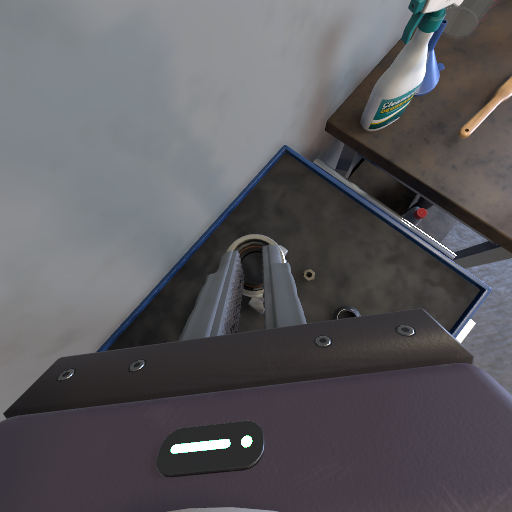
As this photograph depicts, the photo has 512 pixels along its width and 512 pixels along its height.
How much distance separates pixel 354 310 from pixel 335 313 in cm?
3.3

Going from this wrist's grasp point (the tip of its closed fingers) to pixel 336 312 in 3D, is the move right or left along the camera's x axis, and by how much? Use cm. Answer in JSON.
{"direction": "right", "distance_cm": 14.5}

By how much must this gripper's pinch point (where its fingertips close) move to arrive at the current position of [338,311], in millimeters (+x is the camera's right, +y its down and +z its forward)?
(148, 93, 265)

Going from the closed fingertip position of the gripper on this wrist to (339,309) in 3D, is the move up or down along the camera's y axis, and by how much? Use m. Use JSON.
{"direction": "down", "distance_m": 0.090}

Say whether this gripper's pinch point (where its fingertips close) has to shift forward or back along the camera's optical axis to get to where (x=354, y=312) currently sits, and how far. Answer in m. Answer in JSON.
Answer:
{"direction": "forward", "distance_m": 0.258}

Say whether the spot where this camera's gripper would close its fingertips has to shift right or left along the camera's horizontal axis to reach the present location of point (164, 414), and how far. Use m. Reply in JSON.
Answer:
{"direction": "left", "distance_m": 0.017}

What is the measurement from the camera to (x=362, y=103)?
631mm

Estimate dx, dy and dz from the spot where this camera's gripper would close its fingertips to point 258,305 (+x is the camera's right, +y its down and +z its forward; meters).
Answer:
(0.007, 0.081, 0.261)

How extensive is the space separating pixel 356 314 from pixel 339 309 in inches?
1.13

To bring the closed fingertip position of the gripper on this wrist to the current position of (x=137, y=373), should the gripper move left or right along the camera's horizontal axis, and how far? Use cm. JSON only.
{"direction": "left", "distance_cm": 2.9}

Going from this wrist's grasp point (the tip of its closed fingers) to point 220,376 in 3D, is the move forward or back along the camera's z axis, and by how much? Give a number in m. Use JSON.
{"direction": "back", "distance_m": 0.125}

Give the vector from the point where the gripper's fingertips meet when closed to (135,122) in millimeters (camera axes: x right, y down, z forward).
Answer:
(-112, -131, 56)

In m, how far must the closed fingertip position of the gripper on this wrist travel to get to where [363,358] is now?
0.131

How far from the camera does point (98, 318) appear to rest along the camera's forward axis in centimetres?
41.7

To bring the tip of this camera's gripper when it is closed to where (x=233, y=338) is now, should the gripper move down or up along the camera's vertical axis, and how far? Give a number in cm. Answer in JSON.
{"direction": "down", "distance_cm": 1.8}

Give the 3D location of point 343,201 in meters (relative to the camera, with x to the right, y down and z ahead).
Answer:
(0.172, -0.107, 0.503)

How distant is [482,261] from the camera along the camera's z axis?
2.355 feet

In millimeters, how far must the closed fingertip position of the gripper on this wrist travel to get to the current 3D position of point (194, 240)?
341

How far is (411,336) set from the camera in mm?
62
